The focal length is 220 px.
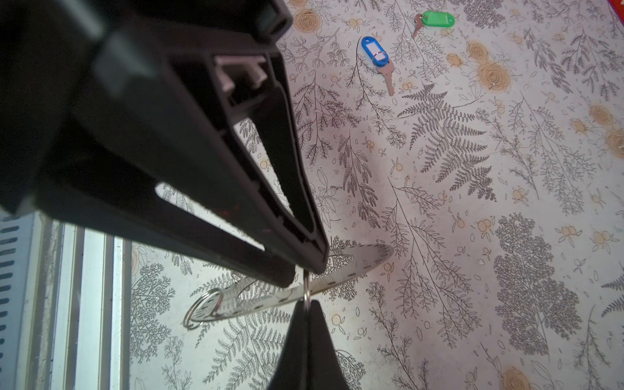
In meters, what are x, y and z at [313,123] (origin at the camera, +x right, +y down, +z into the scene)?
(0.007, -0.076, 0.269)

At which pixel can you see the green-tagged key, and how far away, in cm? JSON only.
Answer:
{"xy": [437, 18], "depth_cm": 31.5}

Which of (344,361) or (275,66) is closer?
(275,66)

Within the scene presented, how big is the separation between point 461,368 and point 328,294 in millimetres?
142

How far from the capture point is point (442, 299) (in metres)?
0.23

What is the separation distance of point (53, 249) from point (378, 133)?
1.214ft

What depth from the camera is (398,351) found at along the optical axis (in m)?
0.21

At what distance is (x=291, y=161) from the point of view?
0.288 ft

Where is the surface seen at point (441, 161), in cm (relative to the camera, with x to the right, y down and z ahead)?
(15.9, -3.2, 26.2)

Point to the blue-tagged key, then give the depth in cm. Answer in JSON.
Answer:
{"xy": [376, 53], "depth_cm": 29.0}

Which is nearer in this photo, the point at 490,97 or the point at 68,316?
the point at 68,316

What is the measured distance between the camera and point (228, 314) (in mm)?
213

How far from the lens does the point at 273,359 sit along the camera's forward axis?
0.680ft

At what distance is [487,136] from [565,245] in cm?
13.9

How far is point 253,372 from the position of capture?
20.4 cm

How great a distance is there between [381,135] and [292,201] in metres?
0.21

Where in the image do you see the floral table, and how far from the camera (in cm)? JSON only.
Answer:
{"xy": [507, 236], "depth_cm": 24.3}

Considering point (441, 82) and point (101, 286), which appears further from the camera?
point (441, 82)

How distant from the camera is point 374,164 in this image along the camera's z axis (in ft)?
0.85

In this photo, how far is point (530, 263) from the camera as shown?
0.777 ft
